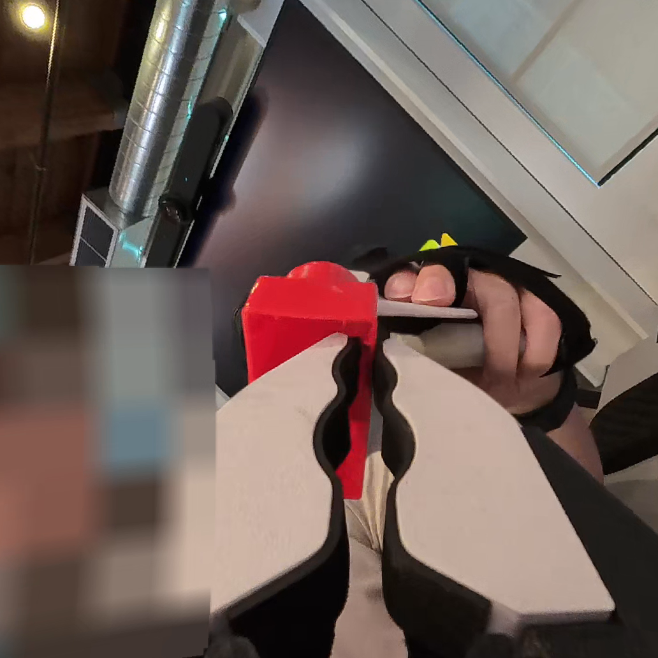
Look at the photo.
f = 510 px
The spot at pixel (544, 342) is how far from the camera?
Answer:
24 centimetres.
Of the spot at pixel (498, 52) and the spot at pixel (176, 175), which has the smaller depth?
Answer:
The spot at pixel (176, 175).
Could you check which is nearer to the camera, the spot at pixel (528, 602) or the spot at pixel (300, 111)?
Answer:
The spot at pixel (528, 602).
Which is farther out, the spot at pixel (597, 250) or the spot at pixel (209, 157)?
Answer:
The spot at pixel (597, 250).
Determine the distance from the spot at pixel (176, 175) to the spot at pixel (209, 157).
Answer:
15 centimetres.
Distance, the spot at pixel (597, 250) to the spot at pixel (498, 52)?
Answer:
113 centimetres.
